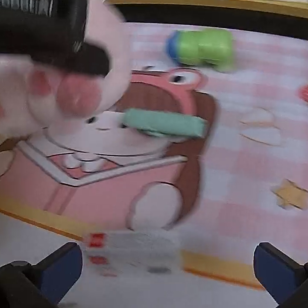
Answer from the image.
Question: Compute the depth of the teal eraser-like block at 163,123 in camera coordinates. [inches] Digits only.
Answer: 10.5

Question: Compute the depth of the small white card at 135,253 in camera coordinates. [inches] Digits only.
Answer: 6.6

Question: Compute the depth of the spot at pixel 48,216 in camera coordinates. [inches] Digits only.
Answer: 9.1

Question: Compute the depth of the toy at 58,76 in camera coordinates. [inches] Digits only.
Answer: 6.2

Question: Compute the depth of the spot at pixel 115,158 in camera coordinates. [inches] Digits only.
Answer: 10.5

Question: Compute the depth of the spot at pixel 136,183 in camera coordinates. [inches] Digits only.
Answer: 9.6

